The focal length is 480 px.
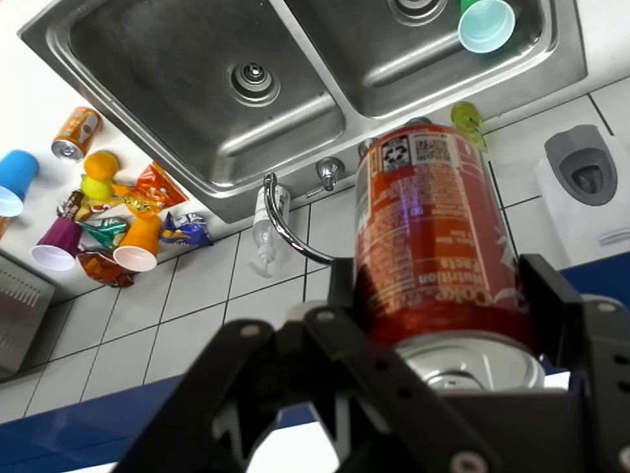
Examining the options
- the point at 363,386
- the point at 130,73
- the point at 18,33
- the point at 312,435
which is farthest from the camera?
the point at 130,73

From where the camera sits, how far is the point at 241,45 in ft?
3.149

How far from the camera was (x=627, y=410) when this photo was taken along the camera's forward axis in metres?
0.077

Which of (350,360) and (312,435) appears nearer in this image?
(350,360)

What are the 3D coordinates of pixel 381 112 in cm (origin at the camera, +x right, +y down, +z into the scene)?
(13.3, -24.7, 94.7)

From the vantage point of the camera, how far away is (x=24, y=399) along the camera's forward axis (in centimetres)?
127.8

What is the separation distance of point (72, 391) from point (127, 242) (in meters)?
0.394

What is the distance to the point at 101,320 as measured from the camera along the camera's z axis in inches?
51.11

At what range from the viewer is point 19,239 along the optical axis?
1.277 m

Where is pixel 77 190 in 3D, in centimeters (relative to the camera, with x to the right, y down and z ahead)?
(-53.0, -10.4, 111.6)

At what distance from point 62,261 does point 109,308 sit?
8.41 inches

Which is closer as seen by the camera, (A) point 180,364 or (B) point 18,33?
(B) point 18,33

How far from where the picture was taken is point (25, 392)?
1293 mm

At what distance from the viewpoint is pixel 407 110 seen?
91.9 cm

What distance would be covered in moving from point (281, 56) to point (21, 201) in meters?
0.599

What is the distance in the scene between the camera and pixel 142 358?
44.00 inches

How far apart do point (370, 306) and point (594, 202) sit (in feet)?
2.131

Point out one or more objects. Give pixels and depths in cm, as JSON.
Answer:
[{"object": "can", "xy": [433, 223], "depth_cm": 14.7}]
